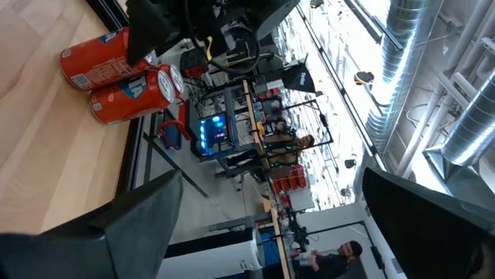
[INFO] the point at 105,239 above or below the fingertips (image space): below
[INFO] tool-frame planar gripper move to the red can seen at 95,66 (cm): 22.6 to the left; 2.6 up
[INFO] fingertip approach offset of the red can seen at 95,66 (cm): 27.6
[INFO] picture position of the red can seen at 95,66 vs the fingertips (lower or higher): higher
